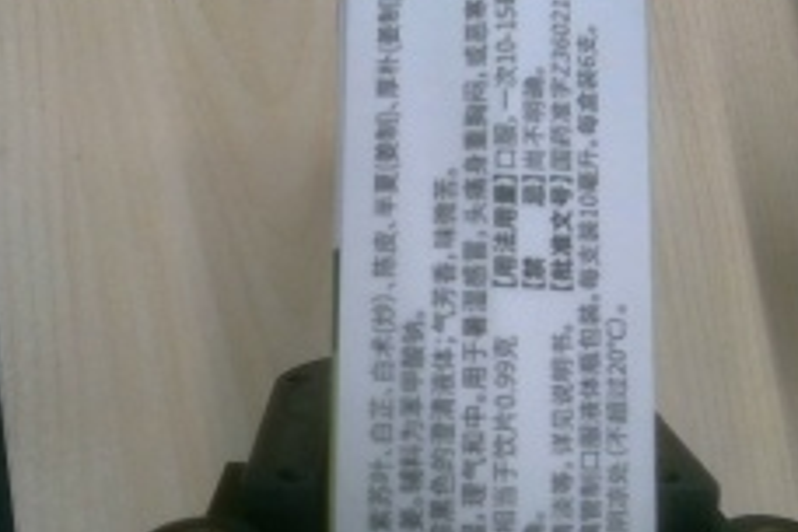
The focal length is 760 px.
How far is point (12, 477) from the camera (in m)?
0.147
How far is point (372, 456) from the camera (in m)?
0.071
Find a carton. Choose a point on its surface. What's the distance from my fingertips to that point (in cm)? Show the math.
Where the fingertips would meet: pixel (433, 411), depth ≈ 11.2 cm
Carton: pixel (491, 369), depth ≈ 7.1 cm
Ahead = object depth − fingertip depth = 7.1 − 11.2 = -4.1 cm
Right of the fingertips ≈ 0.2 cm
Down from the fingertips ≈ -0.6 cm
Distance = √(ahead² + right² + down²) = √((-4.1)² + 0.2² + (-0.6)²) = 4.1 cm
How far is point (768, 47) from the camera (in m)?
0.164
